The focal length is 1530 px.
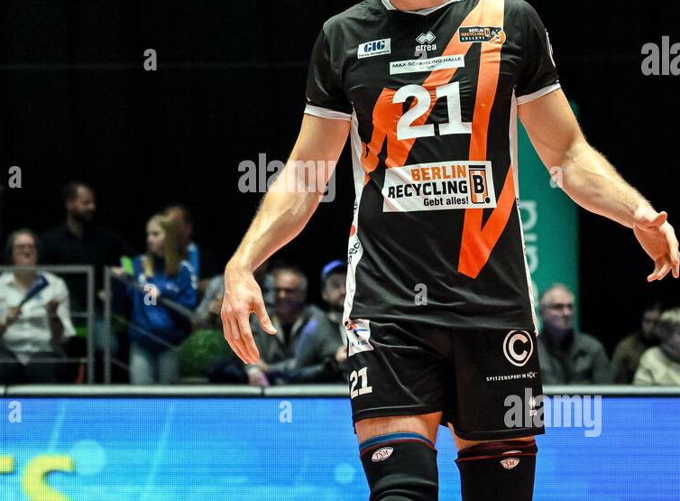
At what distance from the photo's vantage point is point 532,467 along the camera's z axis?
3506mm

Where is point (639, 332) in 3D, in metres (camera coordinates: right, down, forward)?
(1.55, 0.42, 7.99)

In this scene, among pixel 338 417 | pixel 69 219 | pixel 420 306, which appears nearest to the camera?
pixel 420 306

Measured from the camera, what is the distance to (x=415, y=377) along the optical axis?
339 cm

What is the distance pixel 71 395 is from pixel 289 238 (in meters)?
3.02

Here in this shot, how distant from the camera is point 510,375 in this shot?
3.45 metres

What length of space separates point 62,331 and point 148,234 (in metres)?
0.66

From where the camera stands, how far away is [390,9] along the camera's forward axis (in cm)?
360

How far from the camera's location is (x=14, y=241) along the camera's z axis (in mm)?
7314

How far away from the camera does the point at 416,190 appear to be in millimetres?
3445

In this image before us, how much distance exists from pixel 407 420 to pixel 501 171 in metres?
0.61

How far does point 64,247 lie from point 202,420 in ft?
5.43

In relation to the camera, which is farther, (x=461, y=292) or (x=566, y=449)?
(x=566, y=449)

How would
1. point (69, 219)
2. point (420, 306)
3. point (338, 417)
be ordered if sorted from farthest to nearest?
1. point (69, 219)
2. point (338, 417)
3. point (420, 306)

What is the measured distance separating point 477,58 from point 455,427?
0.84 m

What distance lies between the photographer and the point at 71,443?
20.9 ft

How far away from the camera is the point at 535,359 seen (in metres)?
3.49

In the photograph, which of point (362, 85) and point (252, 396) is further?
point (252, 396)

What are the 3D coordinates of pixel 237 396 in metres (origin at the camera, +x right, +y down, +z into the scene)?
(-0.43, 0.61, 6.35)

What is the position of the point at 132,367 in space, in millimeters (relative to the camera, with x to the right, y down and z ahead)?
(-949, 535, 6964)

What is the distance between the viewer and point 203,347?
693cm

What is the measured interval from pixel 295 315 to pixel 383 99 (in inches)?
139

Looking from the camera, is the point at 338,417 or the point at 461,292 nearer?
the point at 461,292
